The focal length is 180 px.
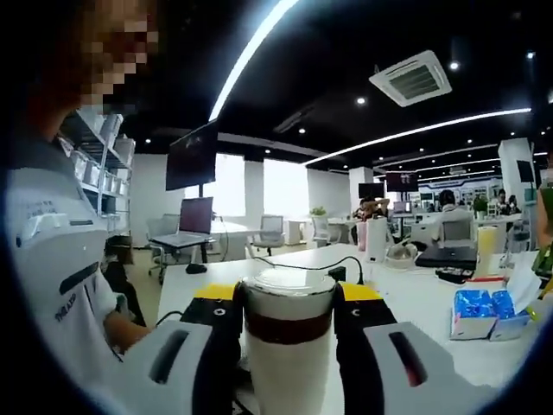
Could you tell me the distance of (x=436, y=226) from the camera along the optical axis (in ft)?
5.128

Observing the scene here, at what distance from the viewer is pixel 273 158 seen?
5729 mm

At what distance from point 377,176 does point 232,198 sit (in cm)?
506.2

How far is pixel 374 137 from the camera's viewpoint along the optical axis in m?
4.166

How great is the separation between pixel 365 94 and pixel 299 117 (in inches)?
57.53

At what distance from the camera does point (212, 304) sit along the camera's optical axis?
7.4 centimetres

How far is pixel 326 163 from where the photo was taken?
620.9cm

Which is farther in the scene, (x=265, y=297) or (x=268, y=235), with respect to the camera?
(x=268, y=235)

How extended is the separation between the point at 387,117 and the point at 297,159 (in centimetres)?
338.5

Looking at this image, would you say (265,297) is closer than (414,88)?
Yes

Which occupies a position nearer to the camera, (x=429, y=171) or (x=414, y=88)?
(x=414, y=88)

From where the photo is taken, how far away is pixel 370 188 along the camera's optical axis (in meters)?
3.759

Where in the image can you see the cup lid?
[288, 290]

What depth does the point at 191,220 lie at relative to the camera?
3.447 ft

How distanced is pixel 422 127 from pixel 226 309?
439.3 cm

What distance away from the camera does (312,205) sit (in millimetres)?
6044

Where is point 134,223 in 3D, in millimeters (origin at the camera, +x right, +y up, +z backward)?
(-3729, -548, -3277)

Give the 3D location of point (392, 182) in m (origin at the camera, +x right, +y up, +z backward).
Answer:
(1.820, 0.314, -2.741)

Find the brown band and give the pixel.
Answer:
(288, 327)
